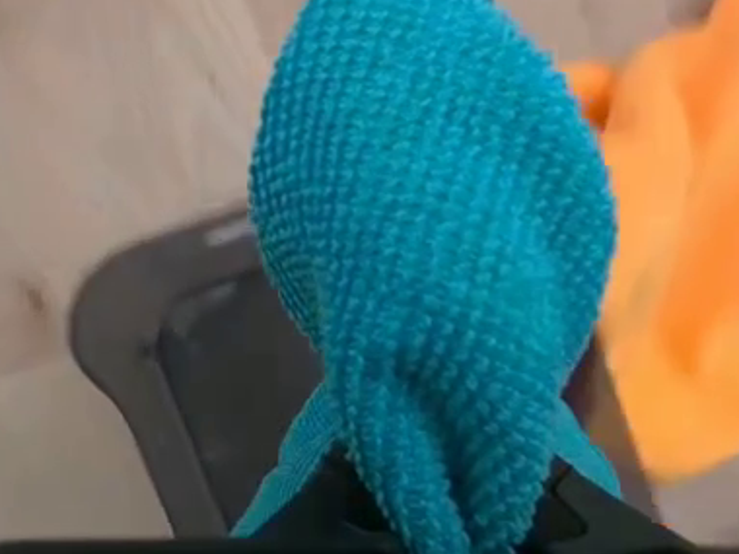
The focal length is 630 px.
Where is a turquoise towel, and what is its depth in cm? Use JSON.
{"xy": [434, 203], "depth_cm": 6.0}
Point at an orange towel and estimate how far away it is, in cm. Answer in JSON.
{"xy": [728, 111], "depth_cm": 24.5}
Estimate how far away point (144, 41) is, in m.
0.24
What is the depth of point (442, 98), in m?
0.06
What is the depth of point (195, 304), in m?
0.24
